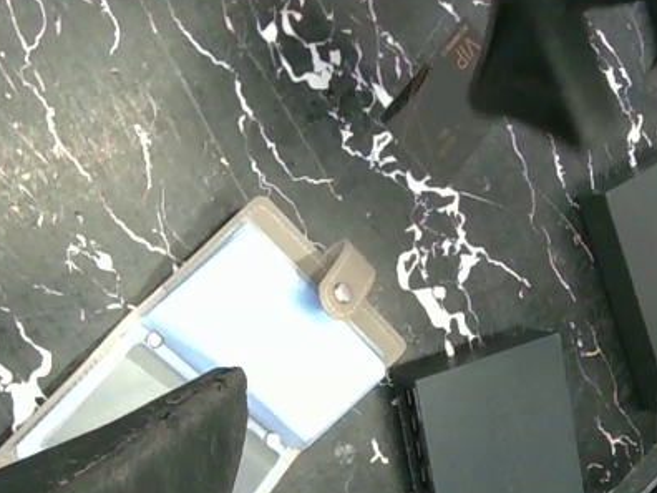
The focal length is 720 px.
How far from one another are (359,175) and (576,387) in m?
0.197

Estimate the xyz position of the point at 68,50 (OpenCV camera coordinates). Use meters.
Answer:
(-0.103, -0.079, 0.323)

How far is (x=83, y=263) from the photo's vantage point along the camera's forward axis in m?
0.321

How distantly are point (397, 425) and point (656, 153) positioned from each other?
0.259m

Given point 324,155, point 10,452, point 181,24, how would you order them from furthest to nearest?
1. point 324,155
2. point 181,24
3. point 10,452

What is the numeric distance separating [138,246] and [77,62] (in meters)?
0.079

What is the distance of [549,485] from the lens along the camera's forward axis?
0.388 metres

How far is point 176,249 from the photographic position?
33.7 cm

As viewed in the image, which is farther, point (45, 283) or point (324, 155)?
point (324, 155)

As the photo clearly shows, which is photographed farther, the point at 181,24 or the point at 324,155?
the point at 324,155

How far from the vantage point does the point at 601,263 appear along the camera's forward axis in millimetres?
436

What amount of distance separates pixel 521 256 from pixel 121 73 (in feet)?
0.759

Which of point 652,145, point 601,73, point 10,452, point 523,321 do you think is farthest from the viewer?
point 652,145

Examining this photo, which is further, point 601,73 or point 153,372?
point 153,372

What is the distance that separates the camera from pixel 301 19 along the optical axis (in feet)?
1.198

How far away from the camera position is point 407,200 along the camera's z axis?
1.265 feet

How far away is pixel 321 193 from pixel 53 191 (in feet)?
0.385

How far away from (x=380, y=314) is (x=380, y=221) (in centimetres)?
4.9

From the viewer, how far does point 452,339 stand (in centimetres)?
39.5

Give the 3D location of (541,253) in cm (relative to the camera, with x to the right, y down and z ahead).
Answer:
(13.0, 0.4, 42.3)

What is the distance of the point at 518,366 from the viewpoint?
0.382 meters

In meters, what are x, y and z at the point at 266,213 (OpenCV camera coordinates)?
(-0.025, -0.014, 0.327)

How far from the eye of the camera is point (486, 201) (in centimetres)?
40.7
